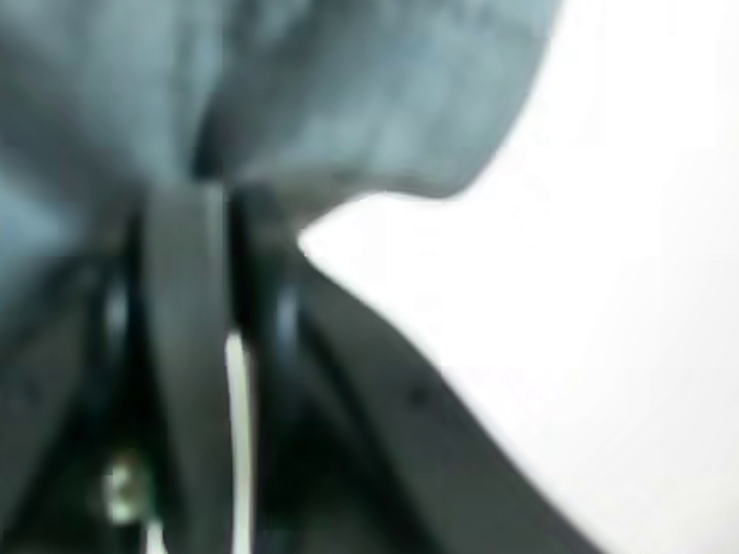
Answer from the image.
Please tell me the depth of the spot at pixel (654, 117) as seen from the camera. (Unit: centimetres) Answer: 34.6
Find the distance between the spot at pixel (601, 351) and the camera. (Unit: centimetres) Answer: 36.7
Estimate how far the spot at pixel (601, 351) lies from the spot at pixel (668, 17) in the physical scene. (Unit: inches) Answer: 4.7
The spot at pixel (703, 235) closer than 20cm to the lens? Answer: No
